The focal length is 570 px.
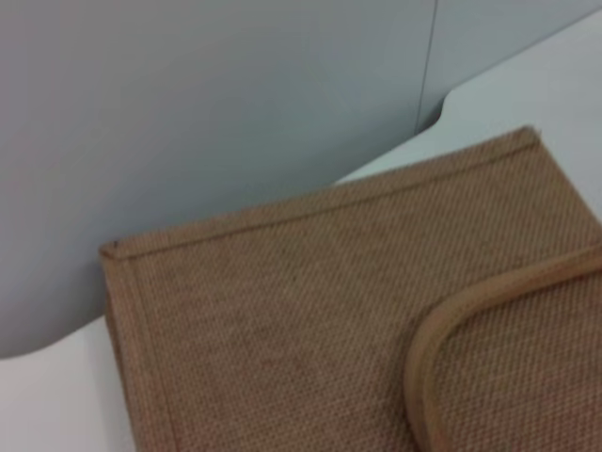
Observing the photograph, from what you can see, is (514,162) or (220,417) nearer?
(220,417)

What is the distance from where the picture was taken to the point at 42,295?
0.297m

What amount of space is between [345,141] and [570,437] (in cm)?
23.7

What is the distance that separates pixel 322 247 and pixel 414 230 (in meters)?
0.053

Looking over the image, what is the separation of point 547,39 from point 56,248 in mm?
458

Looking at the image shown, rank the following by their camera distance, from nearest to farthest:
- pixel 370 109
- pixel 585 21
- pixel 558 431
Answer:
pixel 558 431 → pixel 370 109 → pixel 585 21

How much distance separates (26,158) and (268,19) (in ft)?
0.458

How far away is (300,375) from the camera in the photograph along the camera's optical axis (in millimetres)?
251

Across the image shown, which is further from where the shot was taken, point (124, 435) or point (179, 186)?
point (179, 186)

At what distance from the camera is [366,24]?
1.168 ft

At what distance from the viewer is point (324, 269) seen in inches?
11.58

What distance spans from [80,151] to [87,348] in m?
0.096

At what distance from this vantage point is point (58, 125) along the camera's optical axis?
0.256 metres

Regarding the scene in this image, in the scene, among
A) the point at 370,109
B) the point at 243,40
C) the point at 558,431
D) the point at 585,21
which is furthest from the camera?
the point at 585,21

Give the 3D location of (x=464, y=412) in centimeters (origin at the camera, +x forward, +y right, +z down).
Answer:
(24.2, 7.1, 7.7)

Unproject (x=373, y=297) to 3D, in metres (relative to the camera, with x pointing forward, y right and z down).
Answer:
(0.281, 0.039, 0.034)

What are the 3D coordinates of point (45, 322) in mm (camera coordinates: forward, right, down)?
(306, -132, 50)

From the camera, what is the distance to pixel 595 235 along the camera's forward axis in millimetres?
309

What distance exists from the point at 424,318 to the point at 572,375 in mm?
67

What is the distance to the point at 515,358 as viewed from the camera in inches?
10.30

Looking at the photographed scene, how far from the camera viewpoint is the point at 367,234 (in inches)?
12.27

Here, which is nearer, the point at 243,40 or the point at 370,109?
the point at 243,40

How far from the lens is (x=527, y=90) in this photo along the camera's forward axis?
18.04 inches
